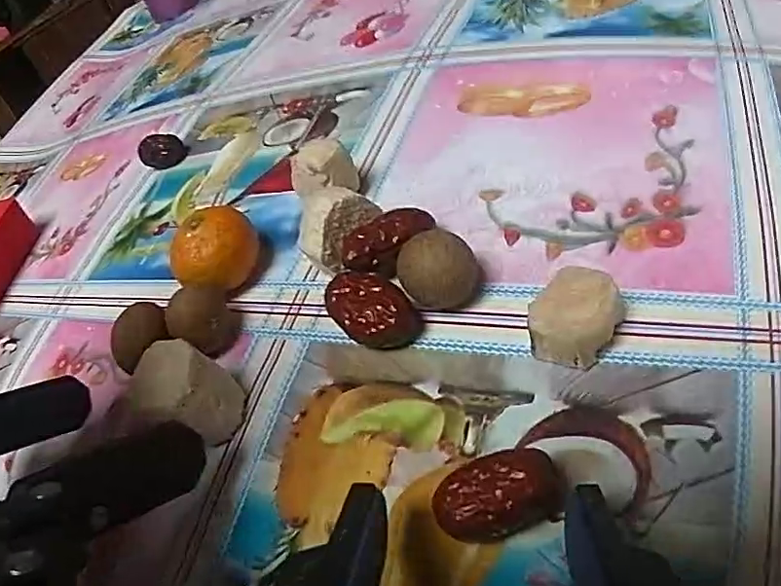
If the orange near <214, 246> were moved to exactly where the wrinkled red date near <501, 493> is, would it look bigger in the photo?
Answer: yes
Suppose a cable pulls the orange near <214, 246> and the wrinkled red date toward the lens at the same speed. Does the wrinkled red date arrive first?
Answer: yes
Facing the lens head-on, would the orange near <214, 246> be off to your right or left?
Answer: right
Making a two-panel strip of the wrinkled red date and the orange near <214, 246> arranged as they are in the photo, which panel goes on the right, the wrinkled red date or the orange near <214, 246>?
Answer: the wrinkled red date
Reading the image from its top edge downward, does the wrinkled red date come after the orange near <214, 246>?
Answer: yes
